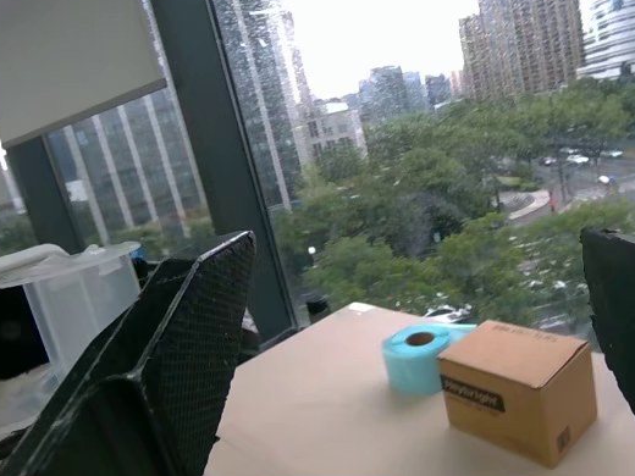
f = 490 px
Find a cardboard box. Give the pixel, then the depth in centimeters.

(519, 387), 42.3 centimetres

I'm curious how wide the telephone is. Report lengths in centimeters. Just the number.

Not found

